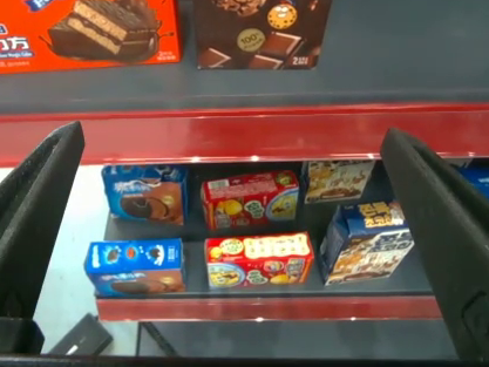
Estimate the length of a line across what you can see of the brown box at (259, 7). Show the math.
True span: about 8.3 cm
Edge pixels: (194, 7), (328, 7)
Span in the image = 328 - 194 = 134 px
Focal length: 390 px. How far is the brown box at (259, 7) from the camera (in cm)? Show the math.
Distance from the camera = focal length * true span / span in the image = 390 * 8.3 / 134 = 24.2 cm
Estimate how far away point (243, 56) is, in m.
0.271
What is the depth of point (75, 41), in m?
0.275
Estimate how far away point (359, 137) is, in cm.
26.7
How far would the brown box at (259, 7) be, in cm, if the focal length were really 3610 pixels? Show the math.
Distance from the camera = focal length * true span / span in the image = 3610 * 8.3 / 134 = 223.6 cm
